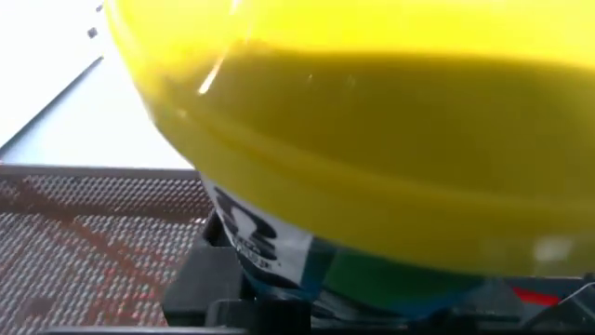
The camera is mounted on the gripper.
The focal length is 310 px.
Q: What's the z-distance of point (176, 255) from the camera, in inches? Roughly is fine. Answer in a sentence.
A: Point (176, 255) sits 17 in from the camera.
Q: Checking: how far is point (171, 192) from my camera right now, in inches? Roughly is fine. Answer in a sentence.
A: The distance between the lens and point (171, 192) is 18 in.
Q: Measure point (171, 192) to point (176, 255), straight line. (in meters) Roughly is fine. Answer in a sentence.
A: As the crow flies, point (171, 192) to point (176, 255) is 0.09 m.
